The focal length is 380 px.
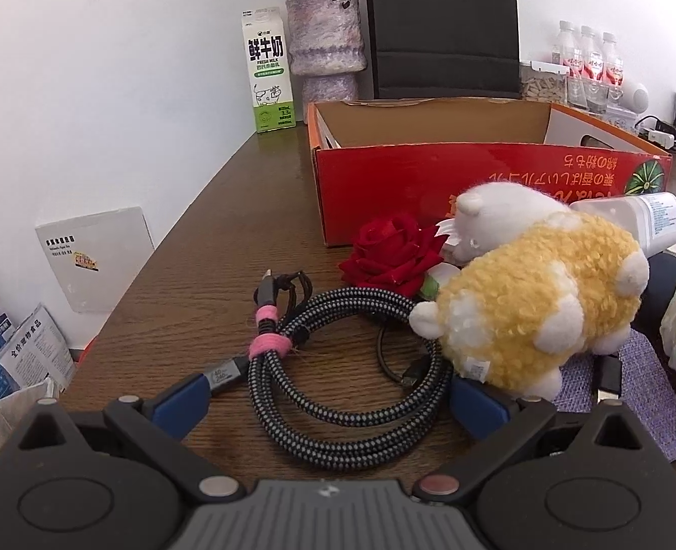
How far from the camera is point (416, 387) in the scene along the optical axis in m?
0.157

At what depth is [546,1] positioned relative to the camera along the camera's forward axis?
1.750 feet

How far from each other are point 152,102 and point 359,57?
0.459m

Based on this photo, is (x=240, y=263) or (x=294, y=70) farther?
(x=294, y=70)

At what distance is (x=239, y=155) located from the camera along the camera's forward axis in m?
0.518

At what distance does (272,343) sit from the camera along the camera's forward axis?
0.165 meters

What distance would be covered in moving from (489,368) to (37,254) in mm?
1285

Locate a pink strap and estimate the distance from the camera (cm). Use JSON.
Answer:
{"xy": [270, 344], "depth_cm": 16.5}

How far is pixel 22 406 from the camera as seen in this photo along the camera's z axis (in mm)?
638

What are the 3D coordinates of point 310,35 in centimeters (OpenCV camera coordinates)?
(-4.3, -39.1, 52.3)

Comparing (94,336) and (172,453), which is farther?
(94,336)

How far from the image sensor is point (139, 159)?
0.765 m

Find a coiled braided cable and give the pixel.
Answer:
(333,370)

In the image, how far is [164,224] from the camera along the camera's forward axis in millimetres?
861

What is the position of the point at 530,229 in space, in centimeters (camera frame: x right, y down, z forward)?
(8.0, -1.9, 14.2)

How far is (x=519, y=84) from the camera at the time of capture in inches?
21.95

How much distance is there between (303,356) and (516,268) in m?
0.110

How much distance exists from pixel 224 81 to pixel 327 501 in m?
0.789

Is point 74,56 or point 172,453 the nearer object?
point 172,453

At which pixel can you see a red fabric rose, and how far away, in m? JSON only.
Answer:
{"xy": [390, 259], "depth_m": 0.199}
